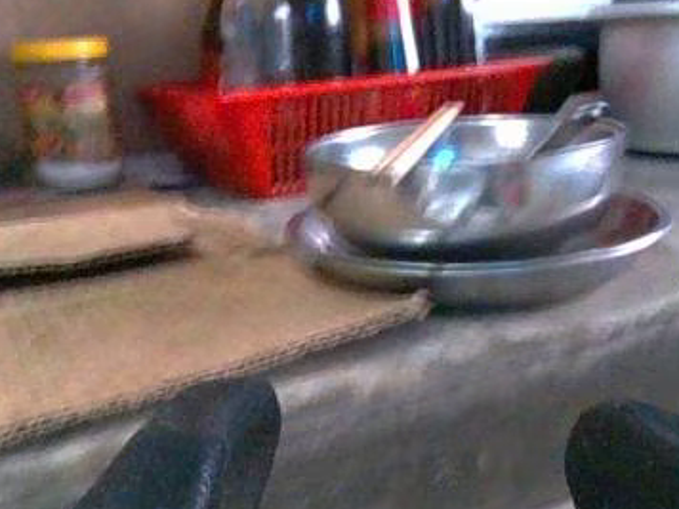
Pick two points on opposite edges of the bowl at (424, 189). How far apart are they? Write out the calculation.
Real size ≈ 12.6 cm
Endpoints: (309, 196), (614, 178)
Size in the image = √((614 − 309)² + (196 − 178)²) = 306 px
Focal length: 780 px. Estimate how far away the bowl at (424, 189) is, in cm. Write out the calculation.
Distance from the camera = focal length × real size / size in the image = 780 × 12.6 / 306 = 32.1 cm
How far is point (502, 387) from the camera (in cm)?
28.3
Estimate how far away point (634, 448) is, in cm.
8.7
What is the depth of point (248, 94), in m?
0.524
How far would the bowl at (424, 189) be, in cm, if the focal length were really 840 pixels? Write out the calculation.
Distance from the camera = focal length × real size / size in the image = 840 × 12.6 / 306 = 34.6 cm
